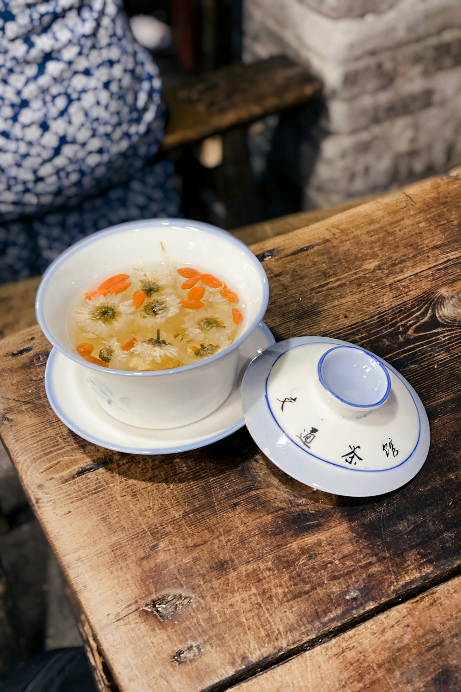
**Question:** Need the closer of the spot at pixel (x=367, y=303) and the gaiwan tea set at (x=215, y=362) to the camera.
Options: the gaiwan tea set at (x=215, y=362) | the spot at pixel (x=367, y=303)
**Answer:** the gaiwan tea set at (x=215, y=362)

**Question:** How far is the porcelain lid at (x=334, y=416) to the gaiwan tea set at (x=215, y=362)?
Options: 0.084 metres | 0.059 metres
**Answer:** 0.059 metres

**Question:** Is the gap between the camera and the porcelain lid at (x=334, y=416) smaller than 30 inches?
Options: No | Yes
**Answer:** Yes

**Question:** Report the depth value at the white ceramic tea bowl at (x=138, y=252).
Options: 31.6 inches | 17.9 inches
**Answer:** 17.9 inches

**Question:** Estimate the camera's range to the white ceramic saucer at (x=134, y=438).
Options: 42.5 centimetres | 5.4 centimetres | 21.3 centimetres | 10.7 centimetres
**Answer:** 42.5 centimetres

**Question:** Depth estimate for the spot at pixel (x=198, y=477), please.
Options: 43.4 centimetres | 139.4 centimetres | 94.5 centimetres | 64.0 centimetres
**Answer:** 43.4 centimetres

